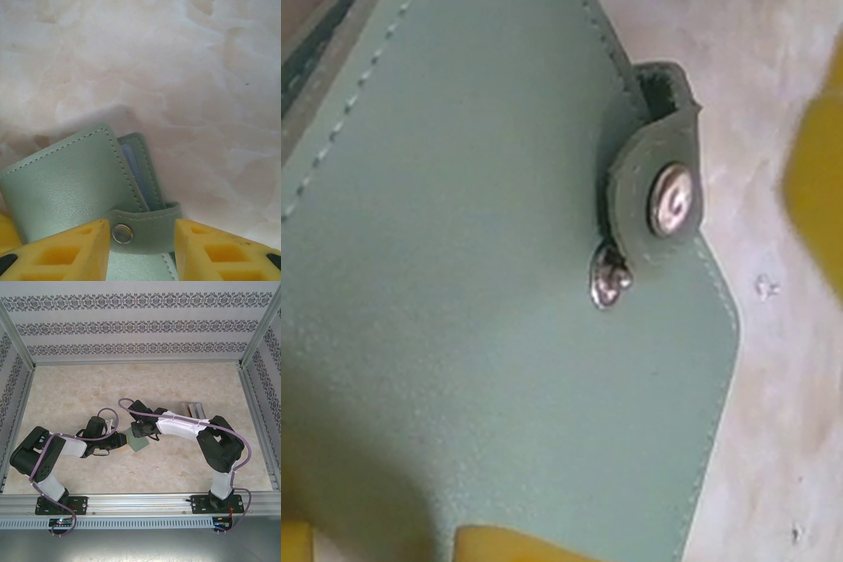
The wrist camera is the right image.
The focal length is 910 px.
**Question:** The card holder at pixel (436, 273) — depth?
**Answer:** 91mm.

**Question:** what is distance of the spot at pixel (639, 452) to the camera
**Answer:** 135mm.

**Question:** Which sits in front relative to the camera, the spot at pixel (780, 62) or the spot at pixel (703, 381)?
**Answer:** The spot at pixel (703, 381).

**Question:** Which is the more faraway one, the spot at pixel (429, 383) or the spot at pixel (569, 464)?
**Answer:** The spot at pixel (569, 464).

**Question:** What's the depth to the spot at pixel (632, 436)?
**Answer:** 132mm.

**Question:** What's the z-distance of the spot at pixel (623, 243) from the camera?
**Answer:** 119mm.

